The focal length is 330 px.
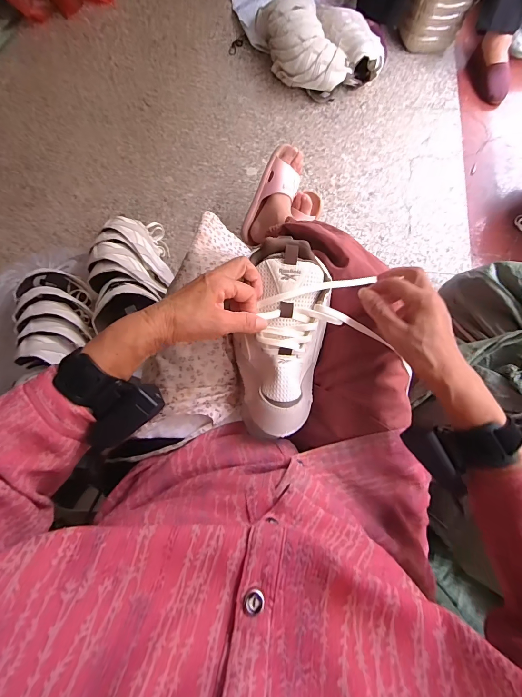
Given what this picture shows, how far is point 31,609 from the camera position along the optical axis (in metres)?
0.201

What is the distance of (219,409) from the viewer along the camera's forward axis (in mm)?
421

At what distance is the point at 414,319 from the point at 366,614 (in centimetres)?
23.8

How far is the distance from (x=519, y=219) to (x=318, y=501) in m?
1.021

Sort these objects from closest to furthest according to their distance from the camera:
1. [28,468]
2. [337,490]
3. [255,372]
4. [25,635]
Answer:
[25,635], [28,468], [337,490], [255,372]

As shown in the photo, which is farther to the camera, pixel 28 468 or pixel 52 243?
pixel 52 243

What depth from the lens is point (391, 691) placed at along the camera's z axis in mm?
201

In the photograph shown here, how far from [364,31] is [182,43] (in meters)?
0.624

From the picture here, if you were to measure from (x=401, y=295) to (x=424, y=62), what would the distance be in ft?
3.923

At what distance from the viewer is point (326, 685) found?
0.198 meters

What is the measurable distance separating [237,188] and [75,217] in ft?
1.637

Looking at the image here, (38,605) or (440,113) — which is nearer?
(38,605)

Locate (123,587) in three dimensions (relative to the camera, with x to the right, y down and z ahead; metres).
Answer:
(-0.084, 0.143, 0.220)

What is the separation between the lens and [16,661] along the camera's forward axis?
18.7 cm

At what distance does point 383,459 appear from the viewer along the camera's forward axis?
0.400 m

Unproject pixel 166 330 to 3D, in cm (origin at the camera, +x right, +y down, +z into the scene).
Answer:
(-8.9, -2.1, 30.7)

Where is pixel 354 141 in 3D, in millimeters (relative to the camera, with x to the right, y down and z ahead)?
(292, -656, 947)

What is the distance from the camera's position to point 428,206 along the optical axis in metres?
0.907

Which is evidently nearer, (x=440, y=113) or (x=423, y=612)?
(x=423, y=612)

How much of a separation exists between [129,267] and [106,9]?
115.4cm

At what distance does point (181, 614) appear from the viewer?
0.713 feet

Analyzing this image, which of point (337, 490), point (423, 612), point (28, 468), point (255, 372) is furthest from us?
point (255, 372)

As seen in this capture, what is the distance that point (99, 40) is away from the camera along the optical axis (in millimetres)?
1040
